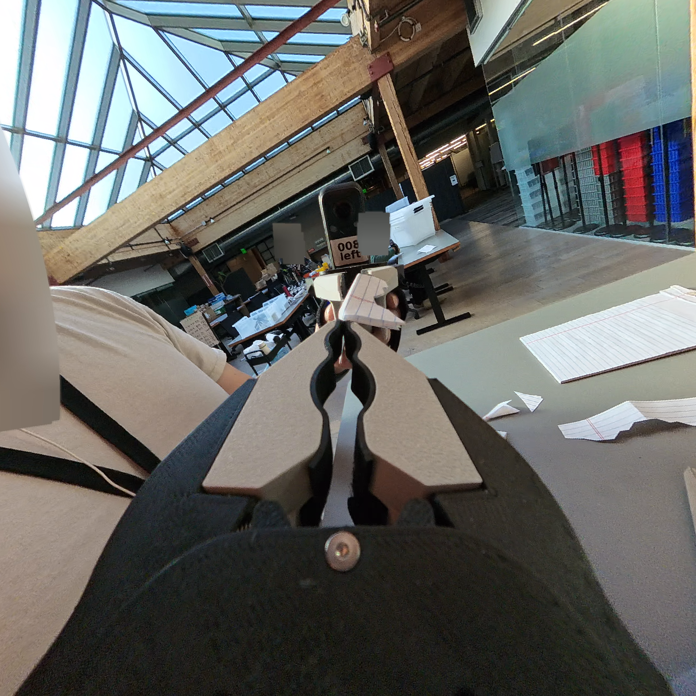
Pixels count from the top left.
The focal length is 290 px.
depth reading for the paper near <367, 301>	0.17 m.
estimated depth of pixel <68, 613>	0.17 m.
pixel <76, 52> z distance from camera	4.74 m.
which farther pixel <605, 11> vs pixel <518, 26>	Pixel <518, 26>.
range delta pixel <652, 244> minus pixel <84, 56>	-2.20 m.
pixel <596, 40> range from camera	2.34 m.
